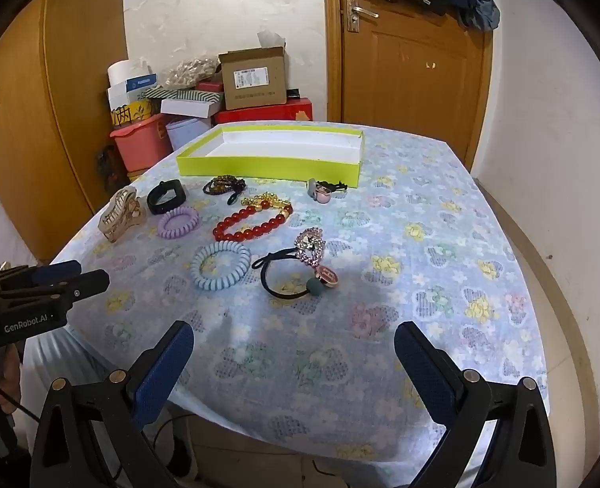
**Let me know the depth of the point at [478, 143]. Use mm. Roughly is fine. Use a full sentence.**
Seen from the camera, the point at [478, 143] lies at a depth of 1066 mm.

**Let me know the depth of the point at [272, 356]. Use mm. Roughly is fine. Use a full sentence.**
Seen from the camera, the point at [272, 356] lies at a depth of 144 mm.

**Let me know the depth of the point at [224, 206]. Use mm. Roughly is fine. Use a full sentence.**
Seen from the camera, the point at [224, 206] lies at a depth of 271 mm.

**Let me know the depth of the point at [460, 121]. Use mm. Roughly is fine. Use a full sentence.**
Seen from the camera, the point at [460, 121] lies at a depth of 993 mm.

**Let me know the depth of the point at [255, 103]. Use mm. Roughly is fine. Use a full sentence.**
Seen from the camera, the point at [255, 103] lies at a depth of 842 mm.

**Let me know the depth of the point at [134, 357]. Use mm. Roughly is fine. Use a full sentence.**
Seen from the camera, the point at [134, 357] lies at a depth of 133 mm.

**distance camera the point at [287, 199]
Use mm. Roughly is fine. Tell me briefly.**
The depth of the point at [287, 199] is 277 mm.

